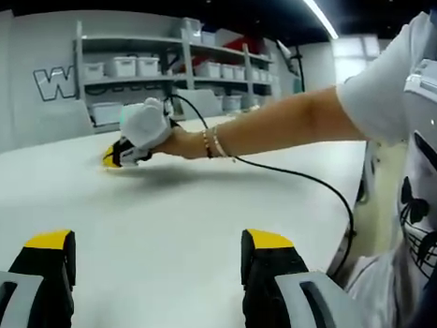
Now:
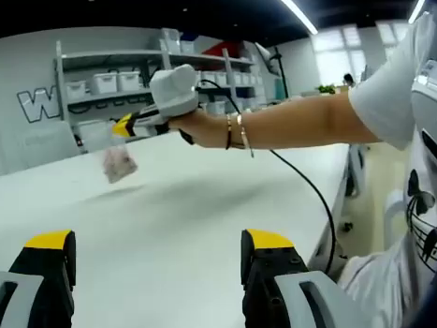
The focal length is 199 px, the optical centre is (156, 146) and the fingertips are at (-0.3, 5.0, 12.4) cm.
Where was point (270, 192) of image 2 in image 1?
[281, 186]
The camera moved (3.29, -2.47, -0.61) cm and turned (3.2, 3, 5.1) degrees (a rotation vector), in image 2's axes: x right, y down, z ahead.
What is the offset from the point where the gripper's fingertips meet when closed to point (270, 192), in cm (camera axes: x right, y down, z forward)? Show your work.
Match in image 1: (281, 186)
Lens distortion: too large to triangulate
Depth by eye ≈ 28.0 cm
Right of the camera ≈ 18.7 cm
Down from the camera ≈ 7.5 cm
Offset = (right, down, depth) - fingertips = (18.7, 7.5, 28.0) - (-0.3, 5.0, 12.4) = (19.0, 2.5, 15.6) cm
Would the fingertips close on that exact spot? no
